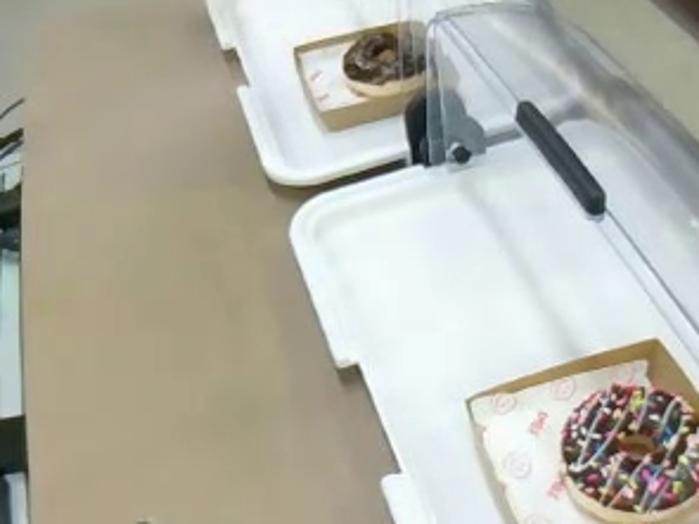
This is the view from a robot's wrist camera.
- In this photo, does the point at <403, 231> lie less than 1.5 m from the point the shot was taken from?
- Yes
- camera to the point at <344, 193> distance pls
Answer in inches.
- Somewhere near 28.0 in.
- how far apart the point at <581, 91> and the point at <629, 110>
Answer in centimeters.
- Close to 3.1 cm.
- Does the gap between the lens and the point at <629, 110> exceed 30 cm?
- Yes
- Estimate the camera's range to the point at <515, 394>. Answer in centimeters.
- I'd say 53.8 cm.
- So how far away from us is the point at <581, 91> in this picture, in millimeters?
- The depth is 499 mm.
